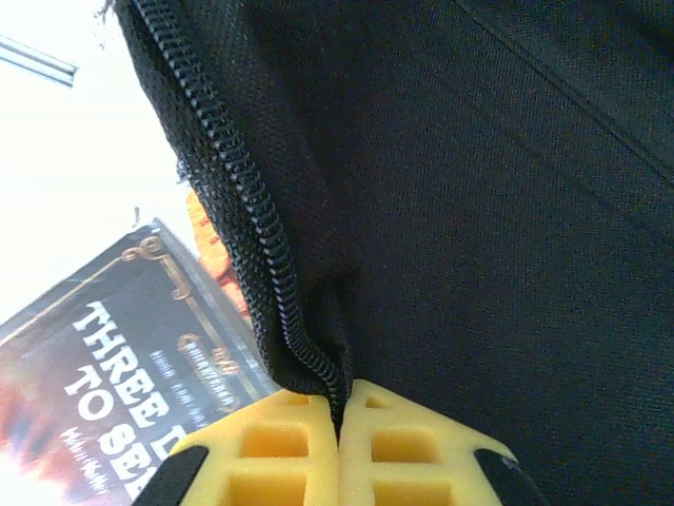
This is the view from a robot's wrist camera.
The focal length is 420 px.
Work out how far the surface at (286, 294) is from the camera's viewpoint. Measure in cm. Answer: 6.9 cm
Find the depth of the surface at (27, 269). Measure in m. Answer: 0.655 m
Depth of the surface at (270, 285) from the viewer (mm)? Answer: 69 mm
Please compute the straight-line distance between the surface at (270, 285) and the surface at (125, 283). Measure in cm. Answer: 14.4 cm
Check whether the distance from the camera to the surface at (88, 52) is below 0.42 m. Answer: no
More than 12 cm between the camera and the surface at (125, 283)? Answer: yes
